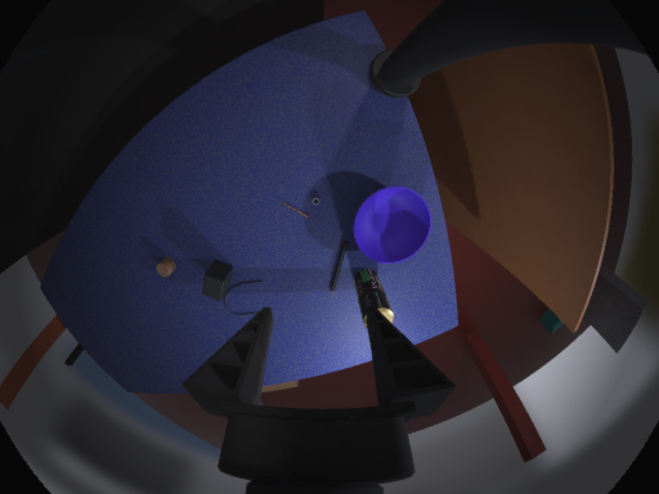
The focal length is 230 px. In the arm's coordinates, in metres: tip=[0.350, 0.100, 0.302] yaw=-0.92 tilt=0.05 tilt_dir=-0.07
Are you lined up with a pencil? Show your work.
Pencil: at (339, 265)
Where the gripper would land: (319, 208)
Error right in the picture ≈ 0.035 m
Error up in the picture ≈ -0.116 m
Picture right, in the arm's axes = (cos(yaw), sin(yaw)) = (cos(-0.92), sin(-0.92)) = (0.606, -0.796)
Picture up, in the arm's axes = (-sin(yaw), cos(yaw)) = (0.796, 0.606)
Move = error right × picture right + error up × picture up = 0.035 × (0.606, -0.796) + (-0.116) × (0.796, 0.606) = (-0.071, -0.098) m
Target = tip + move = (0.350, 0.100) + (-0.071, -0.098) = (0.279, 0.002) m
Distance to move = √((-0.071)² + (-0.098)²) = 0.121 m
Lined up (within 0.02 m)? 0.121 ≥ 0.02, so no
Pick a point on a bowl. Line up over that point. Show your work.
Bowl: at (391, 224)
Where the gripper would land: (319, 208)
Error right in the picture ≈ 0.137 m
Error up in the picture ≈ -0.033 m
Picture right, in the arm's axes = (cos(yaw), sin(yaw)) = (cos(-0.92), sin(-0.92)) = (0.606, -0.796)
Picture up, in the arm's axes = (-sin(yaw), cos(yaw)) = (0.796, 0.606)
Move = error right × picture right + error up × picture up = 0.137 × (0.606, -0.796) + (-0.033) × (0.796, 0.606) = (0.057, -0.129) m
Target = tip + move = (0.350, 0.100) + (0.057, -0.129) = (0.407, -0.029) m
Distance to move = √(0.057² + (-0.129)²) = 0.141 m
Lined up to begin with (within 0.02 m)? 0.141 ≥ 0.02, so no
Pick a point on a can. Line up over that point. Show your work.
Can: at (371, 293)
Where the gripper would land: (319, 208)
Error right in the picture ≈ 0.086 m
Error up in the picture ≈ -0.130 m
Picture right, in the arm's axes = (cos(yaw), sin(yaw)) = (cos(-0.92), sin(-0.92)) = (0.606, -0.796)
Picture up, in the arm's axes = (-sin(yaw), cos(yaw)) = (0.796, 0.606)
Move = error right × picture right + error up × picture up = 0.086 × (0.606, -0.796) + (-0.130) × (0.796, 0.606) = (-0.051, -0.147) m
Target = tip + move = (0.350, 0.100) + (-0.051, -0.147) = (0.299, -0.047) m
Distance to move = √((-0.051)² + (-0.147)²) = 0.156 m
Lined up to begin with (within 0.02 m)? 0.156 ≥ 0.02, so no
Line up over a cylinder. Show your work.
Cylinder: at (166, 266)
Where the gripper would land: (319, 208)
Error right in the picture ≈ -0.343 m
Error up in the picture ≈ -0.101 m
Picture right, in the arm's axes = (cos(yaw), sin(yaw)) = (cos(-0.92), sin(-0.92)) = (0.606, -0.796)
Picture up, in the arm's axes = (-sin(yaw), cos(yaw)) = (0.796, 0.606)
Move = error right × picture right + error up × picture up = -0.343 × (0.606, -0.796) + (-0.101) × (0.796, 0.606) = (-0.288, 0.212) m
Target = tip + move = (0.350, 0.100) + (-0.288, 0.212) = (0.062, 0.312) m
Distance to move = √((-0.288)² + 0.212²) = 0.358 m
Lined up to begin with (within 0.02 m)? 0.358 ≥ 0.02, so no
